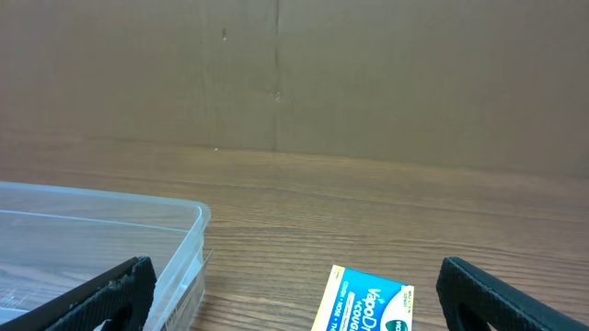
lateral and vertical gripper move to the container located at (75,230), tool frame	9.5 inches left, 5.2 inches down.
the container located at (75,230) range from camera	12.9 inches.
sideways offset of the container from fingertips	9.5 inches left.
